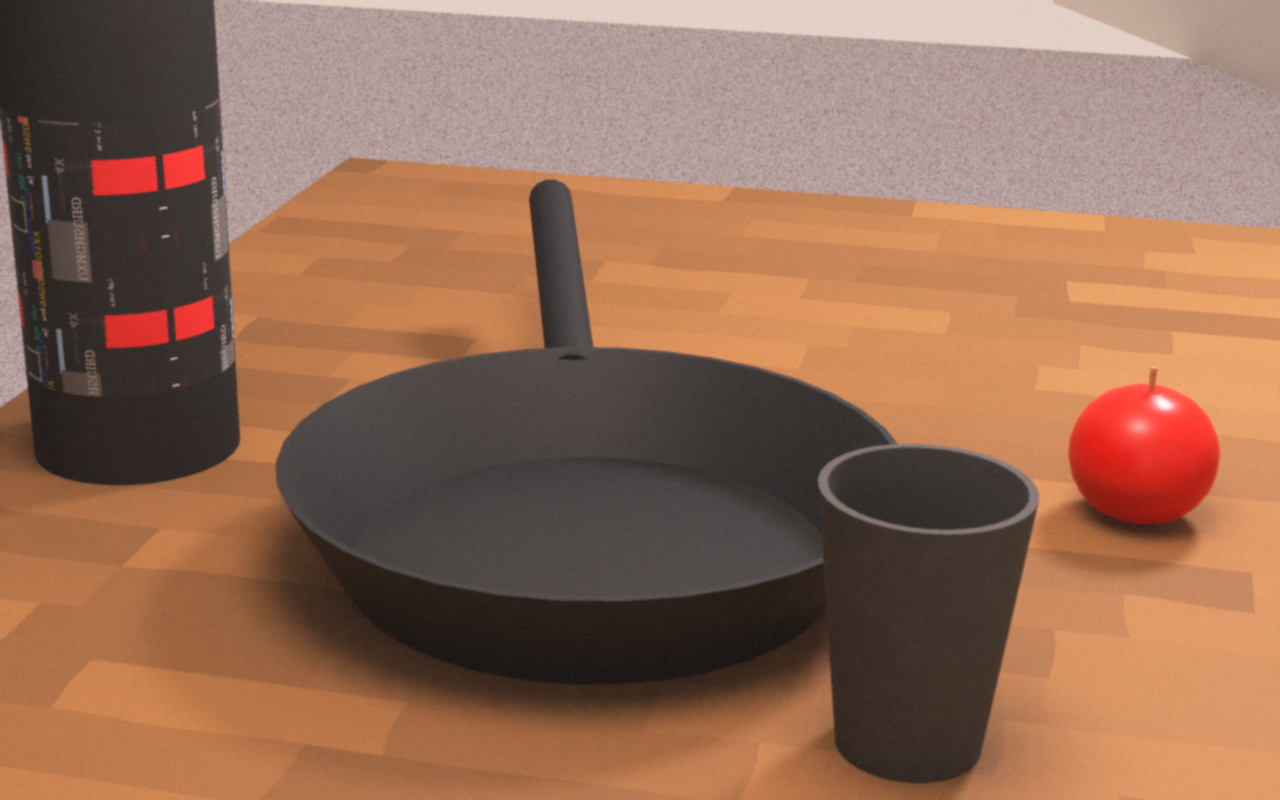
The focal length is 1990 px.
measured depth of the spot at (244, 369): 96 centimeters
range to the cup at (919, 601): 60 centimeters
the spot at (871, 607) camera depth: 61 centimeters
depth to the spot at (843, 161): 393 centimeters
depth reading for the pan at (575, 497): 82 centimeters
